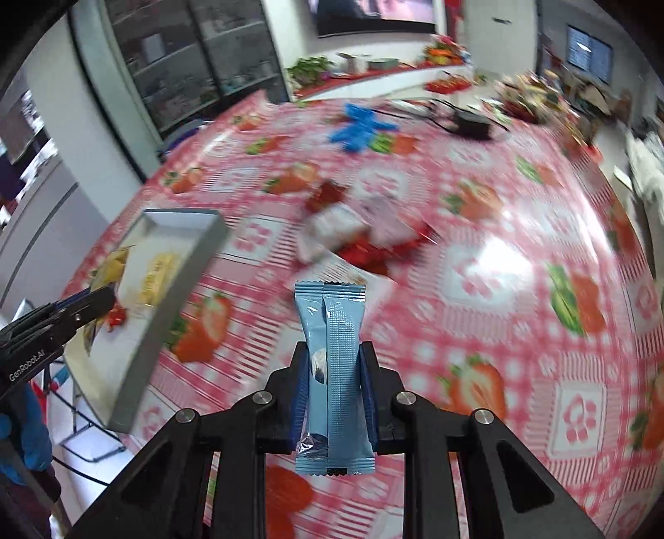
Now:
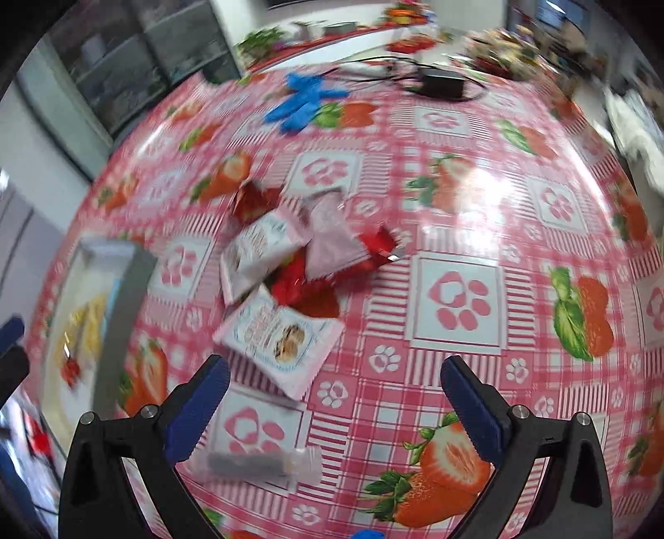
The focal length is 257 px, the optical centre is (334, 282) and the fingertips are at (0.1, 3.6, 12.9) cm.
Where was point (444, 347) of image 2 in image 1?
[468, 307]
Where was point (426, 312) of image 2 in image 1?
[455, 283]
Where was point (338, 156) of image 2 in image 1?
[390, 174]
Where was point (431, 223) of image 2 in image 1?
[459, 225]
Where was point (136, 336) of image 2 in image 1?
[200, 288]
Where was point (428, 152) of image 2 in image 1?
[458, 177]
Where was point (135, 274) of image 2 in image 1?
[211, 237]
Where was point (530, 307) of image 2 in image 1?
[533, 289]
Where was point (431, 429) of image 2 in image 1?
[458, 367]
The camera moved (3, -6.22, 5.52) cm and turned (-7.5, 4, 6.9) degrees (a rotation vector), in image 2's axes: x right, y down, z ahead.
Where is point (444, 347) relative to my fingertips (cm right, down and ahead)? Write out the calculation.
In image 1: (468, 307)
Lens distortion: large, but it has little effect on this depth
Without the rotation = (468, 307) rotated by (7.5, -4, -6.9) degrees = (446, 258)
Parallax in y = 258 − 347 = -89 px
Pixels from centre = 258 − 282 = -24 px
Depth = (focal length × move down − pixels from centre × move ahead) ÷ parallax = (257 × (-6.22) − (-24) × 5.52) ÷ (-89) = (-1598.54 − (-132.48)) ÷ (-89) = -1466.06 ÷ (-89) = 16.5 cm
Right of the camera ≈ 7.8 cm
Down from the camera ≈ 4.6 cm
From the fingertips = (right, down, depth) − fingertips = (7.8, 4.6, 16.5) − (0.1, 3.6, 12.9) = (7.7, 1.0, 3.6) cm
Between the fingers? no
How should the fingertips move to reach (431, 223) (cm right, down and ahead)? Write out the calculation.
In image 1: (459, 225)
Lens distortion: too large to triangulate
Depth by eye ≈ 19.7 cm
Right of the camera ≈ 8.1 cm
Down from the camera ≈ -4.9 cm
From the fingertips = (right, down, depth) − fingertips = (8.1, -4.9, 19.7) − (0.1, 3.6, 12.9) = (8.0, -8.5, 6.8) cm
Between the fingers? no
